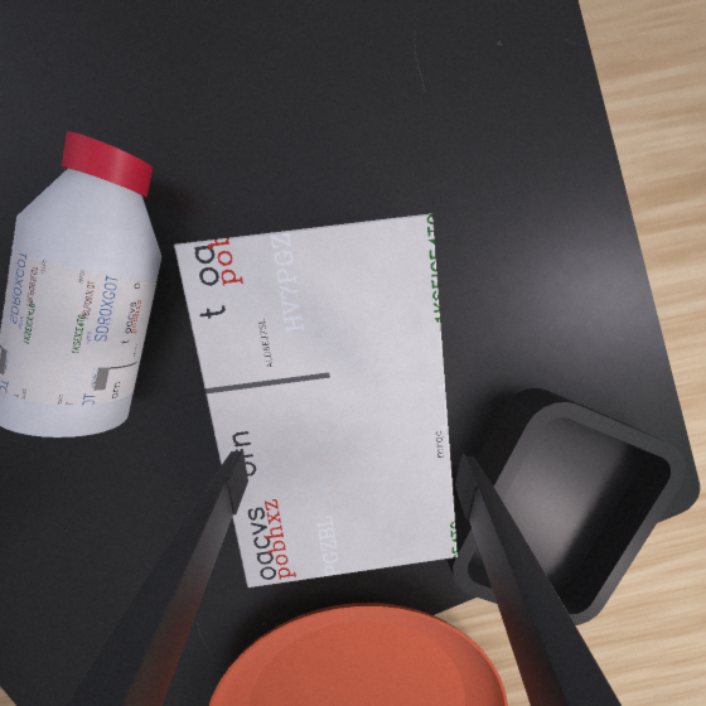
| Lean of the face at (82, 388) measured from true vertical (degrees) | 47 |
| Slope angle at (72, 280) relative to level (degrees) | 22 |
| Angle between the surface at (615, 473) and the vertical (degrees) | 90 |
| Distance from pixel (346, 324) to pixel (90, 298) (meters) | 0.10 |
